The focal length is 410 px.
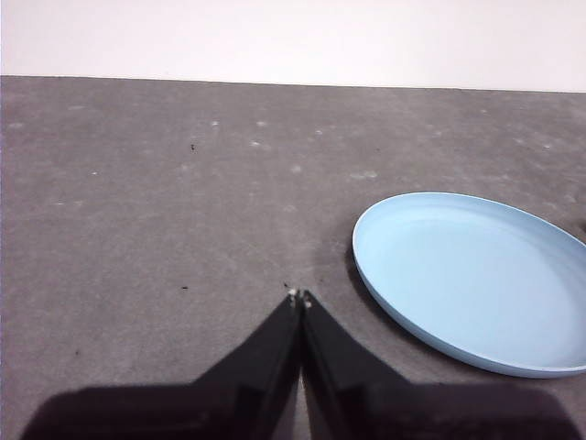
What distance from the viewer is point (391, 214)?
1.254 ft

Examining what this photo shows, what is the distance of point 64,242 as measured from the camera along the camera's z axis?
13.00 inches

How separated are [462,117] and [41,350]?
660 millimetres

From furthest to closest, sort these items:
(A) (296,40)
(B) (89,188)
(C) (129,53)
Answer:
(A) (296,40) > (C) (129,53) > (B) (89,188)

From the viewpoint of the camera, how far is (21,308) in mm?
272

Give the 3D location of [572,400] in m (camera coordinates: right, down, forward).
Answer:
(0.165, 0.108, 0.251)

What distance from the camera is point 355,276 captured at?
32.9 cm

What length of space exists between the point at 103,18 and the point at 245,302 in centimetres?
58.4

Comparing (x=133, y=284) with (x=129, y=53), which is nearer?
(x=133, y=284)

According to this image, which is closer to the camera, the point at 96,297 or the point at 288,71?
the point at 96,297

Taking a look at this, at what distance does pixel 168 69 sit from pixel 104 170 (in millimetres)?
348

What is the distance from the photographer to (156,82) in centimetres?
69.9

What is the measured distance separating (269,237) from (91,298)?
14.5cm

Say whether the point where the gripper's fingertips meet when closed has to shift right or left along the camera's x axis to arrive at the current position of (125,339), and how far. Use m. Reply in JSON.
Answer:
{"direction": "left", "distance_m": 0.109}

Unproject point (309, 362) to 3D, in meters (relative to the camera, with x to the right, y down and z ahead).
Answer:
(0.002, 0.035, 0.103)

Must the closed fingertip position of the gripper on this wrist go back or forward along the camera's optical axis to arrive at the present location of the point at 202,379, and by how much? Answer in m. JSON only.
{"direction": "back", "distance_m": 0.041}

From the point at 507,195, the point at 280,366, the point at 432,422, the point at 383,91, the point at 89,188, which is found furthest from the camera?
the point at 383,91

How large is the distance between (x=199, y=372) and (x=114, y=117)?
427 millimetres

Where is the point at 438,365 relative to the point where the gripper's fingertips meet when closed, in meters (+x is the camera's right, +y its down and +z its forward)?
(0.086, 0.062, 0.142)

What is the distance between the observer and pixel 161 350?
25.4 centimetres

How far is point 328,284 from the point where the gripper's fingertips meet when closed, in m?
0.20

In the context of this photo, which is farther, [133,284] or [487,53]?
[487,53]

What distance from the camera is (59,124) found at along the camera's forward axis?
1.710 feet

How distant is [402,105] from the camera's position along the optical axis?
71.5cm

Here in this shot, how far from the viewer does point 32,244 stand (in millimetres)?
326

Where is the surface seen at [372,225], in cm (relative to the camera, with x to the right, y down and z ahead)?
(6.3, 0.4, 36.4)

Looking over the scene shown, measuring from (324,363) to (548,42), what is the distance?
96.5cm
